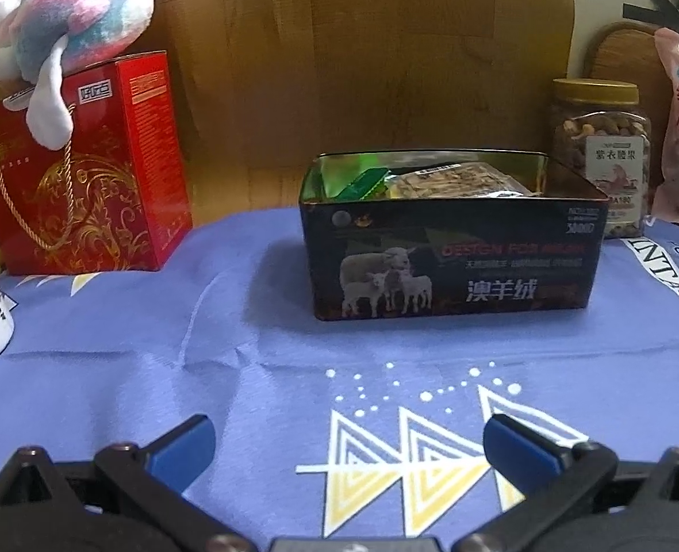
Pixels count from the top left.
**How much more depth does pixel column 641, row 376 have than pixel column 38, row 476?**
139mm

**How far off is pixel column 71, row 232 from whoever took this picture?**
353mm

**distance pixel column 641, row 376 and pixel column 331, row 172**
281mm

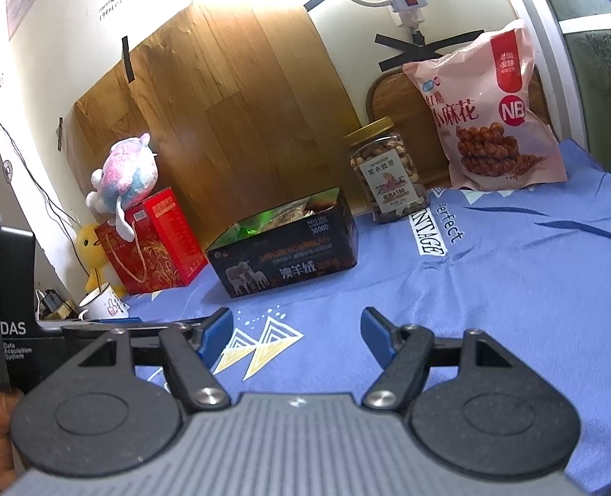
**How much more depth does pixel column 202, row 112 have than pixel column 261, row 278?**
101mm

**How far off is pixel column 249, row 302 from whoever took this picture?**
392mm

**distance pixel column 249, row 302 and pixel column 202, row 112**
386mm

